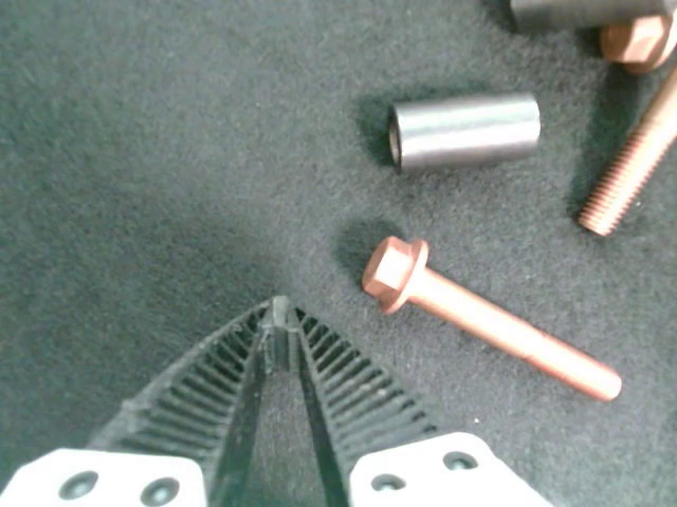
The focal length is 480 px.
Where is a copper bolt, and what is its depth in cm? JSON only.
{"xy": [396, 277], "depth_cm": 14.4}
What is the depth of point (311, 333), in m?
0.118
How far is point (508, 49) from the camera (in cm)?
15.8
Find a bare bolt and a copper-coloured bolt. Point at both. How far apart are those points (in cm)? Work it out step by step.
Bare bolt: pixel (640, 42), depth ≈ 14.3 cm
Copper-coloured bolt: pixel (647, 145), depth ≈ 14.8 cm
Difference across the image ≈ 3.0 cm
Depth difference = 14.8 - 14.3 = 0.5 cm
Total distance = √(difference across the image² + depth difference²) = √(3.0² + 0.5²) = 3.0 cm
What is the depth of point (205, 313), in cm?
15.8
